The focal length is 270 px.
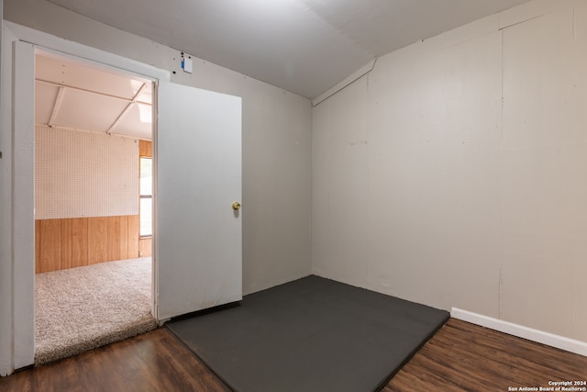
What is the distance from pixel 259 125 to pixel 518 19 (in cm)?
248

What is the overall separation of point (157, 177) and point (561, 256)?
318cm

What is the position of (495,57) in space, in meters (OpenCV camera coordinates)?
(1.70, -1.16, 2.26)

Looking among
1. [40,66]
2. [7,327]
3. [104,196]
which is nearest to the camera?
[7,327]

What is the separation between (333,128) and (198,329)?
8.81ft

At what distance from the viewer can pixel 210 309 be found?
2.56 metres

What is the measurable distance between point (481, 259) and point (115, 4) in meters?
3.52

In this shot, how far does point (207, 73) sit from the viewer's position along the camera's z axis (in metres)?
2.68

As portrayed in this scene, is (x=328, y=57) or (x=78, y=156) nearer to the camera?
(x=328, y=57)

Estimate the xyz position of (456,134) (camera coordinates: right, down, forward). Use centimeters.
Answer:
(150, -57, 248)

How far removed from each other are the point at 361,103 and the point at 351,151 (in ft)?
1.89

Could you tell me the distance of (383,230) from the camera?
9.78 ft

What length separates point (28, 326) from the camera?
1.73 meters

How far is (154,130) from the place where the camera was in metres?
2.26

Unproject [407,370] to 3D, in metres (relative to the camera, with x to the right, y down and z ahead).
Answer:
(0.73, 1.11, 1.72)

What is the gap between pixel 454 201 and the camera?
2.49 m

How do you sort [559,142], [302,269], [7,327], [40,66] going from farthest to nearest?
[302,269] > [40,66] > [559,142] > [7,327]

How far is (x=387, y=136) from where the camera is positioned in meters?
2.96

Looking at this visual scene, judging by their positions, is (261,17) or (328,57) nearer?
(261,17)

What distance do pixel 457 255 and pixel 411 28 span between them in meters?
2.14

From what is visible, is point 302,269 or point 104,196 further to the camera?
point 104,196

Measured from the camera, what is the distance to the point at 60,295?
2.88 m

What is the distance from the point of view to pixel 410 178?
278 centimetres
